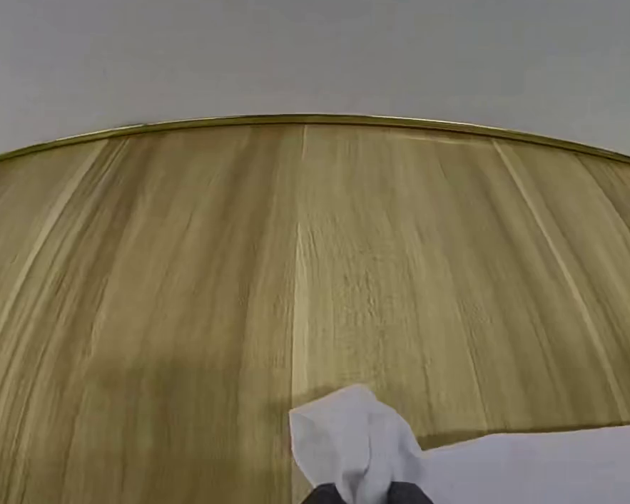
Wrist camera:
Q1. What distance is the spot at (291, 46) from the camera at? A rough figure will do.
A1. 0.25 m.

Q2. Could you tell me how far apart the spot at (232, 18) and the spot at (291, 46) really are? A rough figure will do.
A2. 0.04 m.

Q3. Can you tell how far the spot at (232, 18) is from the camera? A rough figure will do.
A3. 0.24 m.

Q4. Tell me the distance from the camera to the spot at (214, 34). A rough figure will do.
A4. 0.24 m.

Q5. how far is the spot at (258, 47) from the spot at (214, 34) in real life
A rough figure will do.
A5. 0.03 m.

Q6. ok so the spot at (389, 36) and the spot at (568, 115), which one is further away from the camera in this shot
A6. The spot at (568, 115).

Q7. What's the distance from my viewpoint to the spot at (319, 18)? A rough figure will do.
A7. 0.24 m.

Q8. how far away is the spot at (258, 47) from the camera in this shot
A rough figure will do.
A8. 0.25 m.

